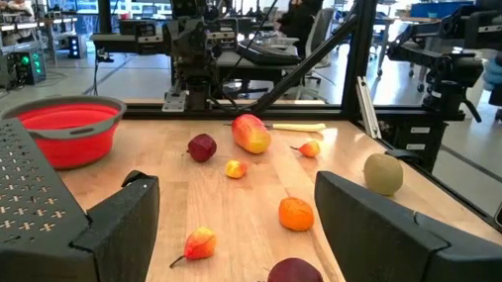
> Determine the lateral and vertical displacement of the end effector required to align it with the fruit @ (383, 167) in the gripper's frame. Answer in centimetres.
right 24.1 and down 15.4
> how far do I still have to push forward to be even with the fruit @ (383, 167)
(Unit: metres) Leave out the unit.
0.311
